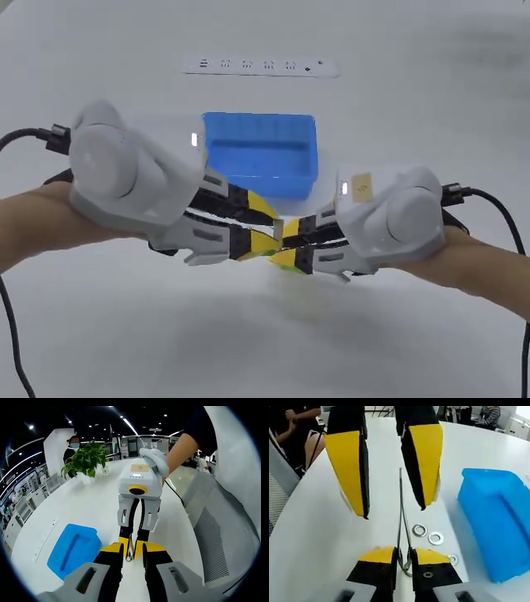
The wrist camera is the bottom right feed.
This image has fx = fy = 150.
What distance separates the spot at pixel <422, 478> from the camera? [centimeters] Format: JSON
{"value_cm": 7.7}
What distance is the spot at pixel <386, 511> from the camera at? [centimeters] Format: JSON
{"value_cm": 20.2}
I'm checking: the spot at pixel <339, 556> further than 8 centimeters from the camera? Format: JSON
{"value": true}
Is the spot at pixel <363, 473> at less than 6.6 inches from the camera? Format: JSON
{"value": true}
